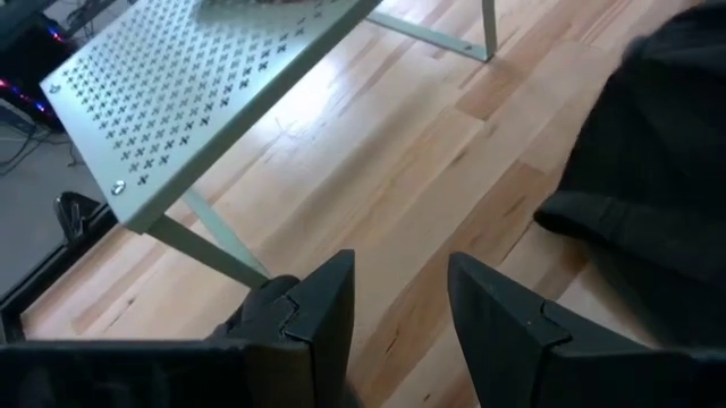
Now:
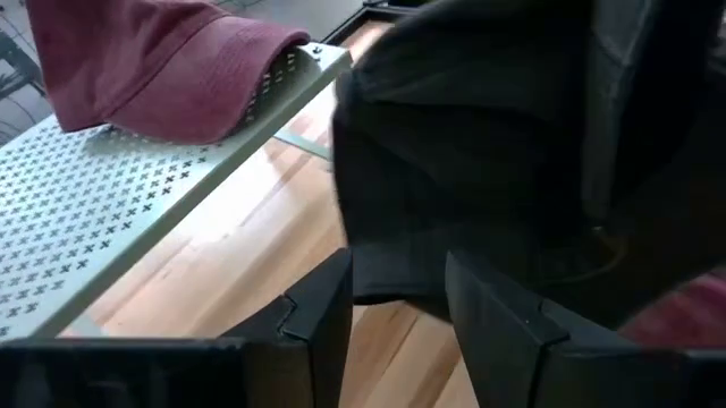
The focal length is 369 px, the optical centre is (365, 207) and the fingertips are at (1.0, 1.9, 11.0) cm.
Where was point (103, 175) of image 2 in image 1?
[201, 45]
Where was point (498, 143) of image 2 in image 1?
out of view
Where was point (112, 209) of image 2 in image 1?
[209, 86]
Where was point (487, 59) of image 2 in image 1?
out of view
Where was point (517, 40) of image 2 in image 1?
out of view
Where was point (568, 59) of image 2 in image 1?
out of view
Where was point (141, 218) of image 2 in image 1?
[238, 95]
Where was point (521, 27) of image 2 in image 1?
out of view
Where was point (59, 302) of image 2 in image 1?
[161, 180]
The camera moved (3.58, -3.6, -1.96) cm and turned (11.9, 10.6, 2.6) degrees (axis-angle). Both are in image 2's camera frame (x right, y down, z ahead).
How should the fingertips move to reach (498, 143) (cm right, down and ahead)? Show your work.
Same point in image 1: out of view, so can't triangulate
Estimated depth ≈ 14.3 cm
Right of the camera = (x - centre x) · depth / focal length = (498 - 365) · 14.3 / 369 = 5.2 cm
Down from the camera = (y - centre y) · depth / focal length = (143 - 207) · 14.3 / 369 = -2.5 cm
Offset = (right, down, depth) - fingertips = (5.2, -2.5, 14.3) - (1.0, 1.9, 11.0) = (4.2, -4.4, 3.3) cm
Is that point where the fingertips would close? no
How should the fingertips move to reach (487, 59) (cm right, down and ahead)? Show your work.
Same point in image 1: out of view, so can't triangulate
Estimated depth ≈ 13.4 cm
Right of the camera = (x - centre x) · depth / focal length = (487 - 365) · 13.4 / 369 = 4.4 cm
Down from the camera = (y - centre y) · depth / focal length = (59 - 207) · 13.4 / 369 = -5.4 cm
Offset = (right, down, depth) - fingertips = (4.4, -5.4, 13.4) - (1.0, 1.9, 11.0) = (3.4, -7.3, 2.4) cm
Is that point where the fingertips would close? no
